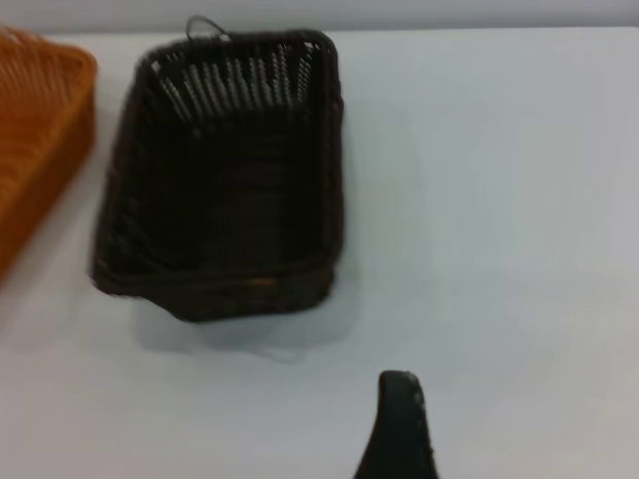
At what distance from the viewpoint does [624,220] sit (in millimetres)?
566

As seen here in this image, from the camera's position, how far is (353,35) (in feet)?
2.433

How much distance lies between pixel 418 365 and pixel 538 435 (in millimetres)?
100

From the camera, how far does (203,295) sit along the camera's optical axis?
1.518 ft

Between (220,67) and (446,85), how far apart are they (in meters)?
0.242

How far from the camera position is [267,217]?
1.941 feet

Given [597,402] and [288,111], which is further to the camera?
[288,111]

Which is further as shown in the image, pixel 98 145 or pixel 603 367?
pixel 98 145

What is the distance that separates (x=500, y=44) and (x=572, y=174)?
0.197m

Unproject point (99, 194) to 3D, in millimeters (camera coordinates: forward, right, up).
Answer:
(633, -222, 45)

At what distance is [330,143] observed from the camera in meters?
0.511

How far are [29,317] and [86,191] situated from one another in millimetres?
142

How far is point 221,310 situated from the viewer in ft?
1.668

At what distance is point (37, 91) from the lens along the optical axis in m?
0.674

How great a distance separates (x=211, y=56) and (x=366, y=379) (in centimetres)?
34.7

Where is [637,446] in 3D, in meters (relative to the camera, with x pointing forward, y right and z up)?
(0.454, 0.228, -0.149)

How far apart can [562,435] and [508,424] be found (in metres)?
0.038

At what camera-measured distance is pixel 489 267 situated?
0.549m

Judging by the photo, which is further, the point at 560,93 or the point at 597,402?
the point at 560,93

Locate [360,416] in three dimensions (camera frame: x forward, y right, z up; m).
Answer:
(0.485, 0.032, -0.138)

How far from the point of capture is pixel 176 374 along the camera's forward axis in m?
0.518
